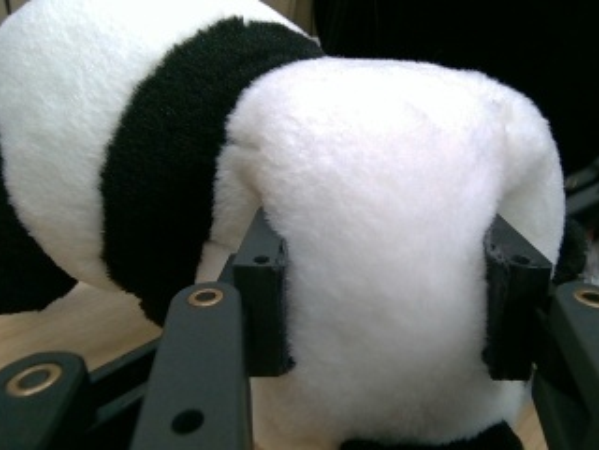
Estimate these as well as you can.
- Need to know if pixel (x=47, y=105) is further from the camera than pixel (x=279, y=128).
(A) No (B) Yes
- B
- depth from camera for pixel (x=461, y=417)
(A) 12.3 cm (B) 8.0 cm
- B
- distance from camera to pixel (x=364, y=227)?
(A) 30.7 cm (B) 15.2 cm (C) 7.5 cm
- C
